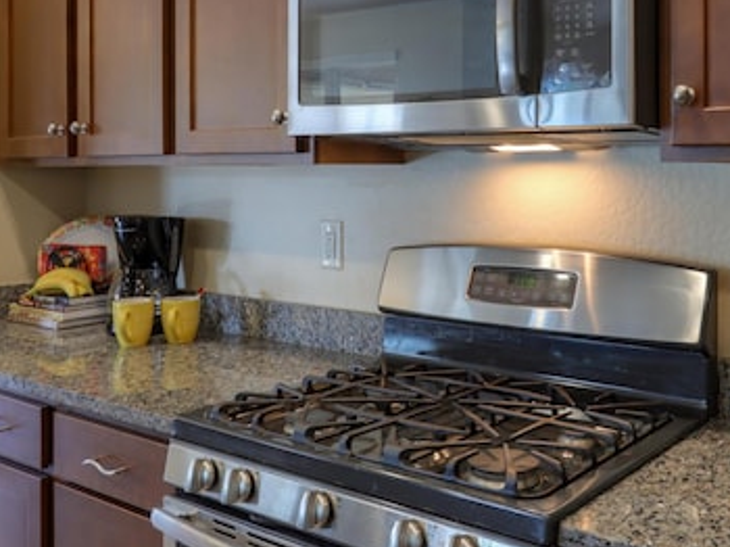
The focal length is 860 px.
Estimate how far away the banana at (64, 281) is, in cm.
244.3
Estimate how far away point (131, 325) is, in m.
2.168
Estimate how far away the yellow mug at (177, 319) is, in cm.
220.7
